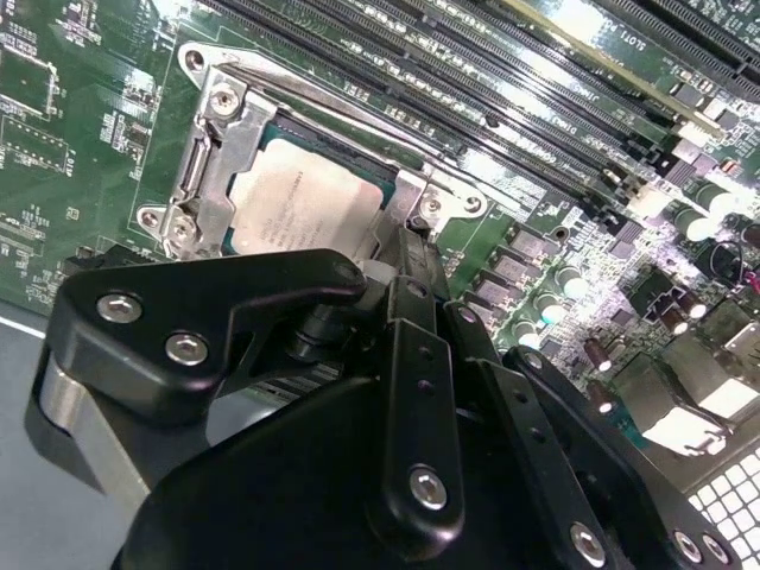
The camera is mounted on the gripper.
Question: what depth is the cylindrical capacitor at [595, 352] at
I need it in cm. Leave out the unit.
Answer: 17.7

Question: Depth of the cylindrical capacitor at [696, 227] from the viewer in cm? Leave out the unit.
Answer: 14.7

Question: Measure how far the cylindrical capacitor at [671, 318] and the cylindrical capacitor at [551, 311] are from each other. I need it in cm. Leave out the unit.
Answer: 4.2

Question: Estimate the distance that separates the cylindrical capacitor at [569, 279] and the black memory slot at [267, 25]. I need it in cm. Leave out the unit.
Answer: 12.3

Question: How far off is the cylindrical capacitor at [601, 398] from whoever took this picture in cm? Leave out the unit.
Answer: 18.4

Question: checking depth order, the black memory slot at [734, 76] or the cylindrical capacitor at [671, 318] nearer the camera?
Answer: black memory slot

